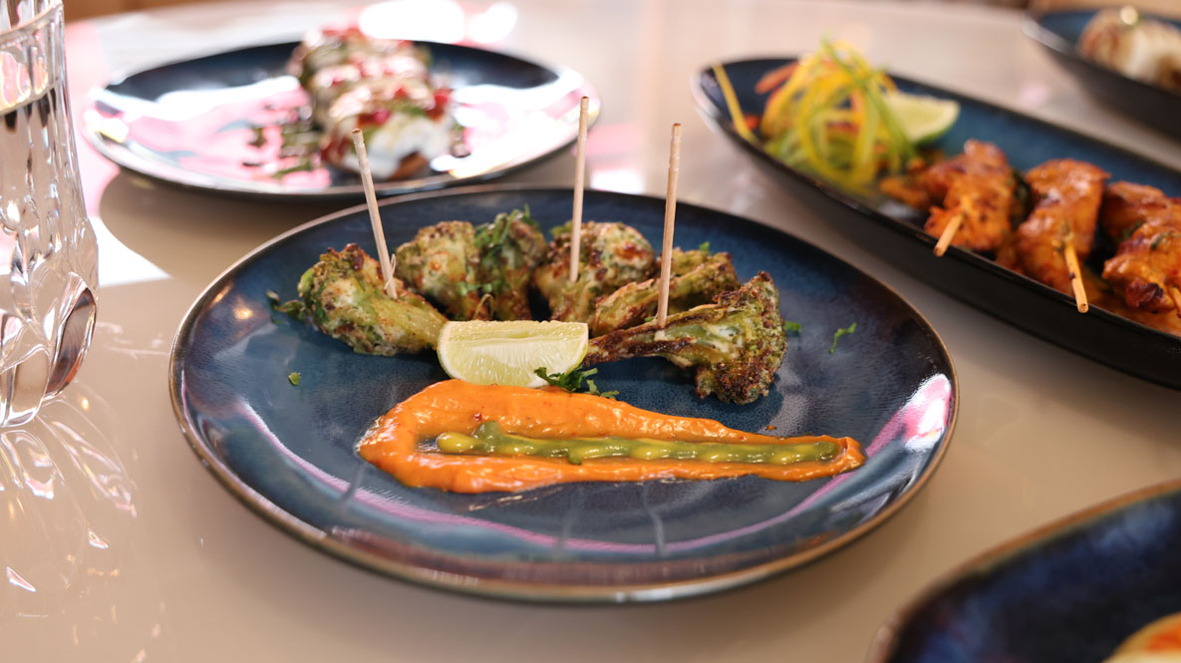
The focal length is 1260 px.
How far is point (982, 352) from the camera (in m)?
0.478
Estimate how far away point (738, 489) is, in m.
0.380
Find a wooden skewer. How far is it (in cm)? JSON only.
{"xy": [669, 223], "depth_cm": 42.8}
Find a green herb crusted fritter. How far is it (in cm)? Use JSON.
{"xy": [713, 343], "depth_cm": 43.2}
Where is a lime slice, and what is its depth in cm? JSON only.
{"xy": [510, 350], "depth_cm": 43.1}
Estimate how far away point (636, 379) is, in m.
0.444
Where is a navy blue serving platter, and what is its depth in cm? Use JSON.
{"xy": [565, 518], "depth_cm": 36.4}
